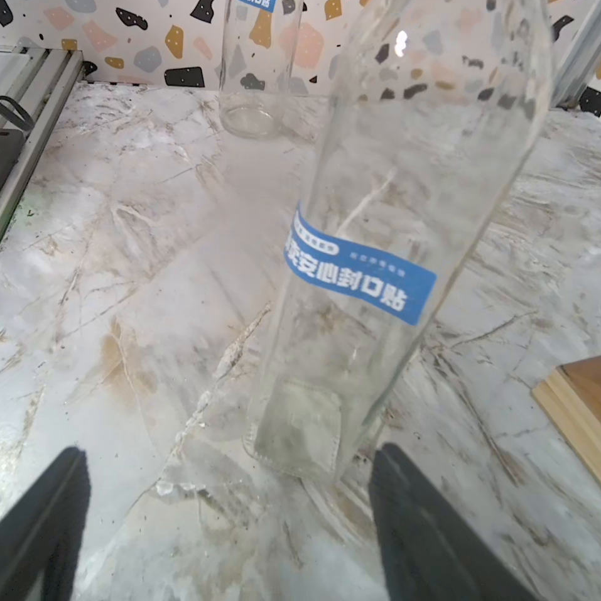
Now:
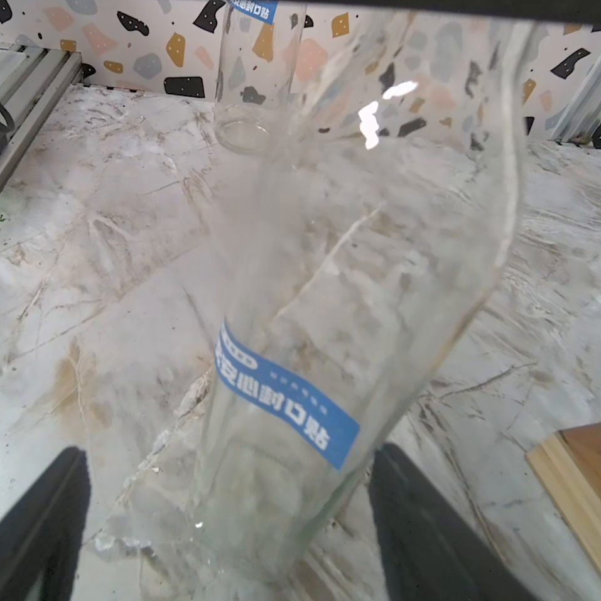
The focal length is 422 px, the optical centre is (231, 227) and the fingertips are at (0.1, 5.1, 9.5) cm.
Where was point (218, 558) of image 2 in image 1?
[266, 494]
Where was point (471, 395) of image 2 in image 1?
[479, 344]
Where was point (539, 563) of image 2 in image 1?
[547, 480]
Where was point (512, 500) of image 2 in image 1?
[521, 430]
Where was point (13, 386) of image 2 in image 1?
[64, 362]
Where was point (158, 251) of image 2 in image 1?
[180, 234]
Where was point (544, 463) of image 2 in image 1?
[548, 396]
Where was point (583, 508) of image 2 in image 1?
[584, 430]
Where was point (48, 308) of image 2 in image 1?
[86, 291]
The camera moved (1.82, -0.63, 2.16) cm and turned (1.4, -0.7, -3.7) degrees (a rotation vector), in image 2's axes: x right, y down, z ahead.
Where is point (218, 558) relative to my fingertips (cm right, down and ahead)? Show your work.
Same point in image 1: (266, 494)
Lens distortion: small
With the camera's turn undone = (266, 494) rotated by (-1.4, 0.7, 3.7) degrees = (254, 511)
Parallax in y = 511 - 558 = -47 px
Pixels from centre = 511 - 227 = 284 px
Depth = (focal length * move down - pixels from centre * move ahead) / parallax = (422 * (-0.63) - 284 * 2.16) / (-47) = (-265.86 - 613.44) / (-47) = -879.3 / (-47) = 18.7 cm
Right of the camera ~ -0.5 cm
Down from the camera ~ 13.7 cm
From the fingertips = (right, down, depth) - fingertips = (-0.5, 13.7, 18.7) - (0.1, 5.1, 9.5) = (-0.6, 8.6, 9.2) cm
Between the fingers? no
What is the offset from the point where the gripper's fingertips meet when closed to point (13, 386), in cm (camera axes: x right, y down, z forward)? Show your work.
Same point in image 1: (64, 362)
Lens distortion: small
With the camera's turn undone = (64, 362) rotated by (-1.4, 0.7, 3.7) degrees = (60, 362)
Parallax in x = 60 - 13 = 47 px
Pixels from centre = 60 - 231 = -171 px
Depth = (focal length * move right - pixels from centre * move ahead) / parallax = (422 * 1.82 - (-171) * 2.16) / 47 = (768.04 - (-369.36)) / 47 = 1137.4 / 47 = 24.2 cm
Right of the camera ~ -12.4 cm
Down from the camera ~ 8.6 cm
From the fingertips = (right, down, depth) - fingertips = (-12.4, 8.6, 24.2) - (0.1, 5.1, 9.5) = (-12.5, 3.5, 14.7) cm
Between the fingers? no
